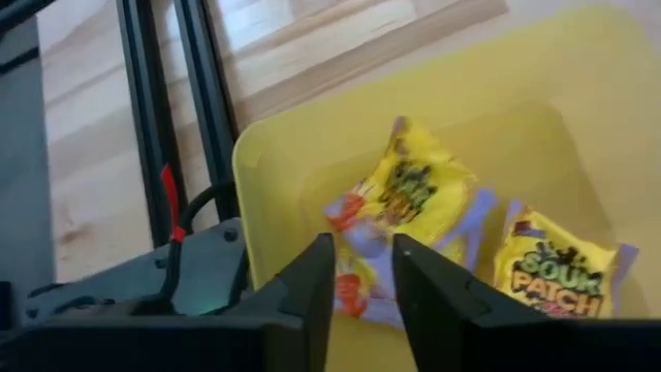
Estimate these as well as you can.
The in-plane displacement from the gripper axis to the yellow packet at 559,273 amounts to 99 mm to the right and 38 mm down.
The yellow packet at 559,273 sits 114 mm from the gripper's fingertips.
